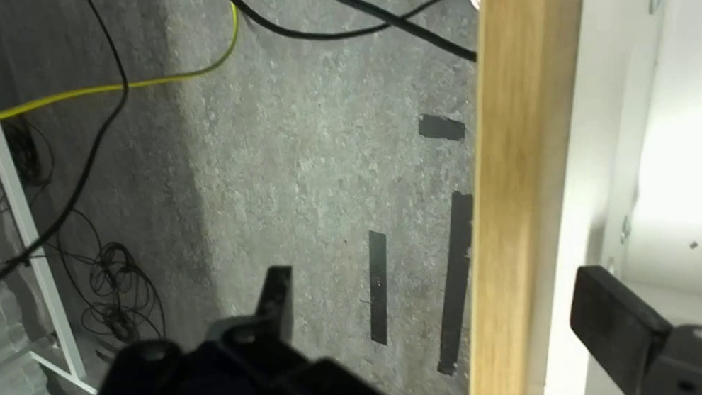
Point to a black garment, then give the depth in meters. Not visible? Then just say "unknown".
unknown
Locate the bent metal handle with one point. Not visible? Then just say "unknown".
unknown
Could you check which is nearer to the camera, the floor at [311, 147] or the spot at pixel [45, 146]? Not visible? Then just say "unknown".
Between the floor at [311, 147] and the spot at pixel [45, 146], the lens is nearest to the floor at [311, 147].
